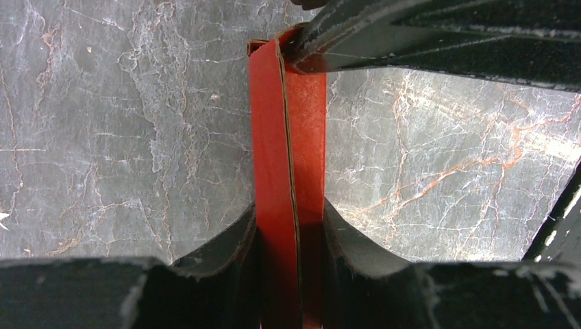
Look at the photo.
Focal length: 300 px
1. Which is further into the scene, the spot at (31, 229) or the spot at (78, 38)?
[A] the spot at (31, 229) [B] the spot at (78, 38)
A
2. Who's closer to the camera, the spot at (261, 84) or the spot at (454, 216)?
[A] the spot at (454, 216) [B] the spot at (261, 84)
B
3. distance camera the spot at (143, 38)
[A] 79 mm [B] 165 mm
B
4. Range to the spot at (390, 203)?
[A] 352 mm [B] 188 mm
B
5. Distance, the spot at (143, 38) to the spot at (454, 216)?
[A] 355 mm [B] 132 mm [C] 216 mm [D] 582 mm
C
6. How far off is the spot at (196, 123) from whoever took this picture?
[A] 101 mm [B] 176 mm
B
